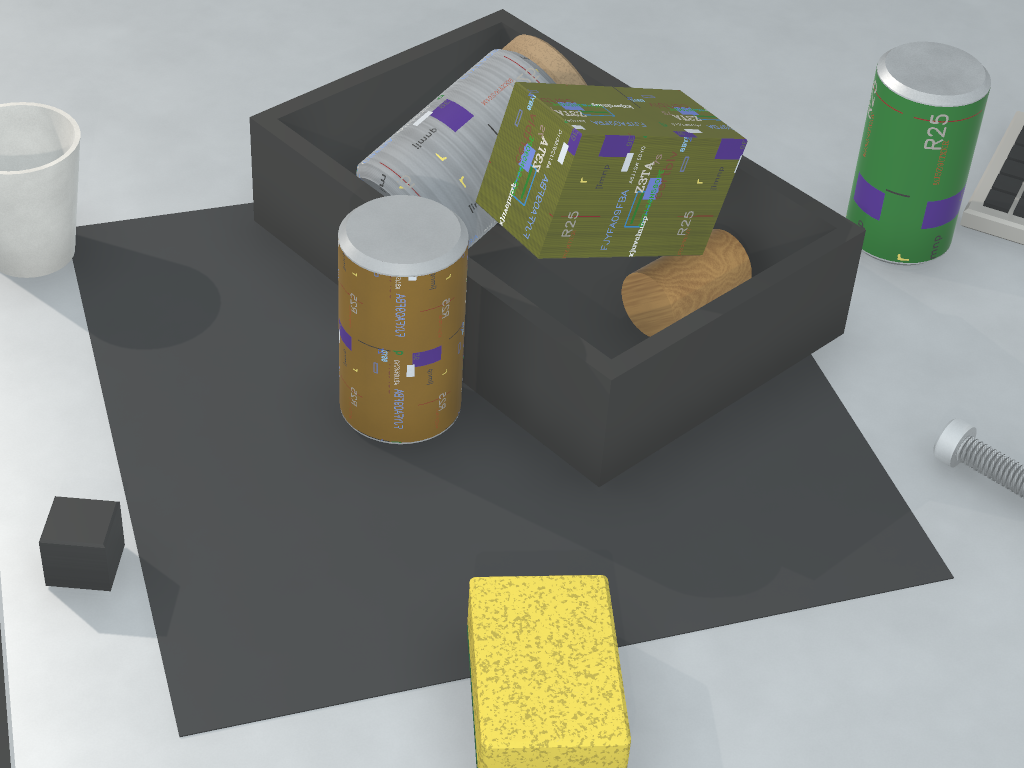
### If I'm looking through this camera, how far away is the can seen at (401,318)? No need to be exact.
Roughly 97 cm from the viewpoint.

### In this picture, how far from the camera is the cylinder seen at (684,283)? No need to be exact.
Its depth is about 109 cm.

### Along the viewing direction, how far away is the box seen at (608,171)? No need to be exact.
Roughly 102 cm.

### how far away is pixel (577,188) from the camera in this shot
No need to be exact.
Roughly 101 cm.

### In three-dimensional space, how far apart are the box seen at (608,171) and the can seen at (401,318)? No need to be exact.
Roughly 14 cm in a straight line.

